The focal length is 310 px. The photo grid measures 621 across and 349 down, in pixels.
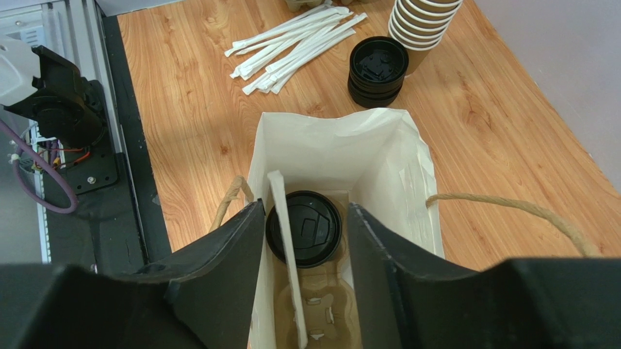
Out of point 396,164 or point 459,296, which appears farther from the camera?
point 396,164

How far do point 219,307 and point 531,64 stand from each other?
0.715 meters

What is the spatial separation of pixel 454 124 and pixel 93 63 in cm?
65.2

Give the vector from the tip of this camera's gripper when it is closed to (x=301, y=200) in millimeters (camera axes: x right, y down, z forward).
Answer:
(-6, 14, 213)

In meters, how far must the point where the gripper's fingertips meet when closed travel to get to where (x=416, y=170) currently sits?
0.126

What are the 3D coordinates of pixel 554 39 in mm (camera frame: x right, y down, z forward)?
(424, -230, 529)

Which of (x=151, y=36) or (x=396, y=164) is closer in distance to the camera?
(x=396, y=164)

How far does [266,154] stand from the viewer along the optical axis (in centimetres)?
27.6

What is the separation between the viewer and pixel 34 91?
35.7cm

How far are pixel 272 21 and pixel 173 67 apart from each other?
0.209m

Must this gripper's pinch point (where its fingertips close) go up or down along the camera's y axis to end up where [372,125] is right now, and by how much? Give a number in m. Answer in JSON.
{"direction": "up", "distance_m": 0.056}

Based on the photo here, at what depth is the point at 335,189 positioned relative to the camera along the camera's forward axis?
1.326 feet

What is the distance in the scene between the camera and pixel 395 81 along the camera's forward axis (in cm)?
47.3

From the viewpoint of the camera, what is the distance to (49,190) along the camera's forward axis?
0.469 meters

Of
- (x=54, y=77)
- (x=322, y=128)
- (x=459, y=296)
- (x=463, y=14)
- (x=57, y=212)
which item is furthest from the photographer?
(x=463, y=14)

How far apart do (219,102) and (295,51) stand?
17.0 centimetres

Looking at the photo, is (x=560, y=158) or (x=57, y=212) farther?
(x=560, y=158)

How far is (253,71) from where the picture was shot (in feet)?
1.844

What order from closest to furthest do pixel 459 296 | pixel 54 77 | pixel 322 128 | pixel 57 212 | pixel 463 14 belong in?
pixel 459 296 → pixel 322 128 → pixel 54 77 → pixel 57 212 → pixel 463 14

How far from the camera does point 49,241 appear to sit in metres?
0.443

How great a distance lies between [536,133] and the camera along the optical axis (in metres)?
0.551

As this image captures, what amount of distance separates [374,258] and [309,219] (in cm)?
26.6

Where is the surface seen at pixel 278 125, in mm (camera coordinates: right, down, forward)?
(-21, -37, 242)

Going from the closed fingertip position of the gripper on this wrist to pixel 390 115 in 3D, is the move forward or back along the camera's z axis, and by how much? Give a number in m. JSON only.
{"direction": "forward", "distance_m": 0.094}

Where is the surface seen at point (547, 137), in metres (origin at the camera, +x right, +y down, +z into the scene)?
(0.428, -0.064, 0.550)

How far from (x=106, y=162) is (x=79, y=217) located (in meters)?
0.090

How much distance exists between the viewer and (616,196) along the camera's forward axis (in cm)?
51.5
